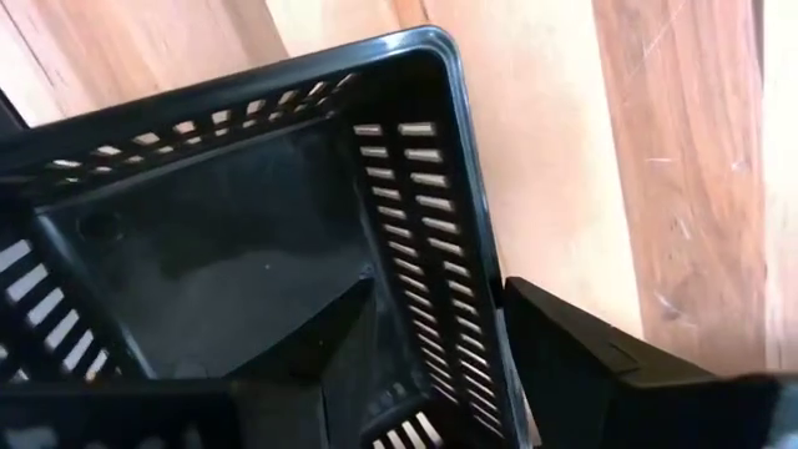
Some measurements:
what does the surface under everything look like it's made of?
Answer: Wood, probably planks
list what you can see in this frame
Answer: A black slotted basket on a wooden surface, with dark gripper fingers at the bottom edge.
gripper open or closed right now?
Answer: Open, at least partly
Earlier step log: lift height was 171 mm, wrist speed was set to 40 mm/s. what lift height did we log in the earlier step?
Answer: The logged lift height was 171 mm.
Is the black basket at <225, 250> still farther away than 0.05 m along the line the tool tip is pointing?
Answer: no
